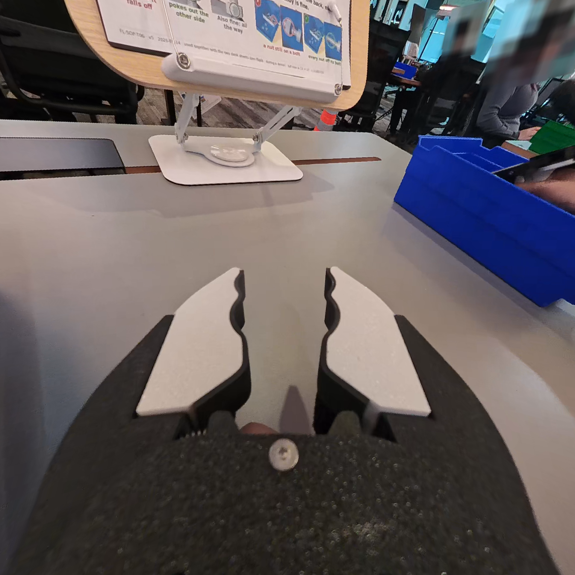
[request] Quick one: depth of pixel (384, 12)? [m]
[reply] 3.887 metres
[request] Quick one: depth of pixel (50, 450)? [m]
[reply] 0.130 metres
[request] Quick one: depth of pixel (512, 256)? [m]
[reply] 0.316 metres
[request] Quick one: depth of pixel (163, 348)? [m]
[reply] 0.078 metres
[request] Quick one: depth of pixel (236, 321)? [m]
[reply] 0.097 metres
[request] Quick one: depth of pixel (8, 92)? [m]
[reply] 1.857 metres
